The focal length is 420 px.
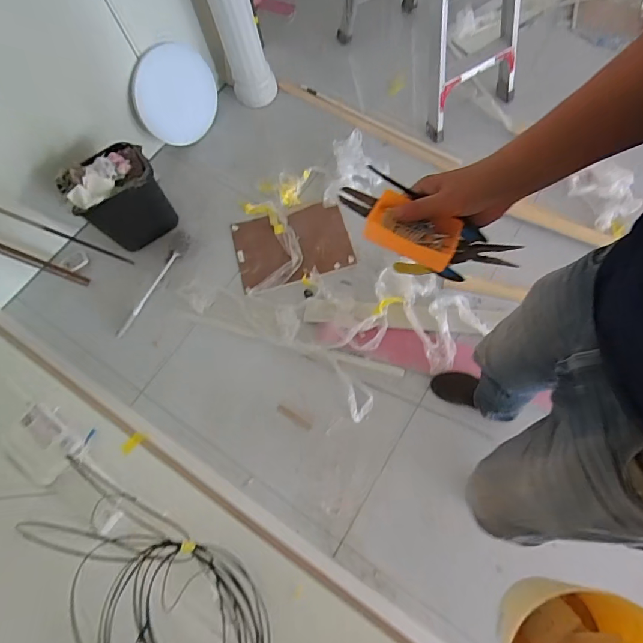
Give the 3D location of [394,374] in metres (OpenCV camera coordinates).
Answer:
(0.240, 0.163, 1.346)

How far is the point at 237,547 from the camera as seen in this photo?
3.693 ft

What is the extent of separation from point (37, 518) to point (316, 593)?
0.641 m

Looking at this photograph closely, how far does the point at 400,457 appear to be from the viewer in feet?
4.275

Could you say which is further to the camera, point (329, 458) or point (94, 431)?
point (329, 458)

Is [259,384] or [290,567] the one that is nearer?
[290,567]

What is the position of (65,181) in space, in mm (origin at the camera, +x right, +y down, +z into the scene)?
(-720, -407, 1217)

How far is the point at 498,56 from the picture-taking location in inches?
48.59

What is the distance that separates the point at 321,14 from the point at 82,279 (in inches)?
51.66

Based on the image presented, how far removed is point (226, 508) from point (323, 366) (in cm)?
48.4

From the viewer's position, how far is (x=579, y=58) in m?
1.378

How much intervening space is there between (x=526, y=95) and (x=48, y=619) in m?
1.843

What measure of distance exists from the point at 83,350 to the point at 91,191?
53.0 centimetres

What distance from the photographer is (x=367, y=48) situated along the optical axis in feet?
4.910

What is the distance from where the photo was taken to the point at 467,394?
128.1cm

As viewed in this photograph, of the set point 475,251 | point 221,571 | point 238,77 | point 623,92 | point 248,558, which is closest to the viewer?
point 623,92

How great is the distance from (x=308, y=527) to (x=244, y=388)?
0.449 meters

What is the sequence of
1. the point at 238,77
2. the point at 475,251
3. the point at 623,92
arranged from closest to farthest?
the point at 623,92 → the point at 475,251 → the point at 238,77

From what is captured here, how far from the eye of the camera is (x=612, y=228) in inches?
51.02

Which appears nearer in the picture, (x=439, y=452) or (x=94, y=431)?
(x=94, y=431)

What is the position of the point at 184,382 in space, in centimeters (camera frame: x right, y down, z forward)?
(-42.5, 18.3, 137.3)

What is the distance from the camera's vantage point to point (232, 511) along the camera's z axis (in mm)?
1213

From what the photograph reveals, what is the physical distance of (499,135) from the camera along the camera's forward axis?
4.641ft
